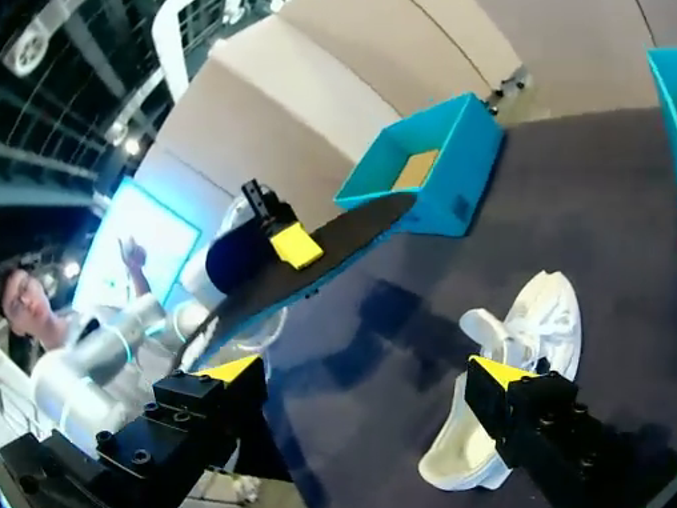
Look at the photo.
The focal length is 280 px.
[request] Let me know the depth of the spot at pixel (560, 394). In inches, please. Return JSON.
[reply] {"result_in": 2.2}
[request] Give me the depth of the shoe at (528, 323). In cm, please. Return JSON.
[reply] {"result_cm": 24.2}
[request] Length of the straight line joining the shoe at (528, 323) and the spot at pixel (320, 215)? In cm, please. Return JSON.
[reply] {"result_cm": 180.4}
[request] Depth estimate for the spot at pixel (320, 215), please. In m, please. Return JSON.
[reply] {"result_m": 1.982}
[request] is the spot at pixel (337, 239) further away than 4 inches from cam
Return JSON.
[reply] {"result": true}
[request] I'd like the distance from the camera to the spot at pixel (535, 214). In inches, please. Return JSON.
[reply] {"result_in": 15.3}
